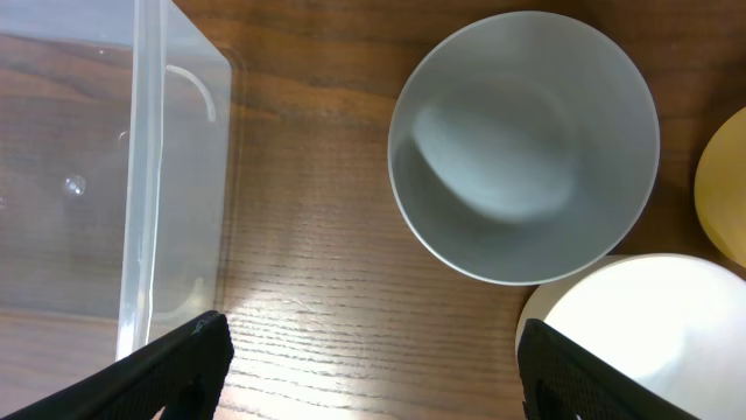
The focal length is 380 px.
**Question:** In standard image coordinates, is the x value of the smooth grey cup greater than half the image width?
**Answer:** yes

**Question:** If I pad the canvas so the smooth grey cup ends up centred, which side needs the extra padding, left or right?
**Answer:** right

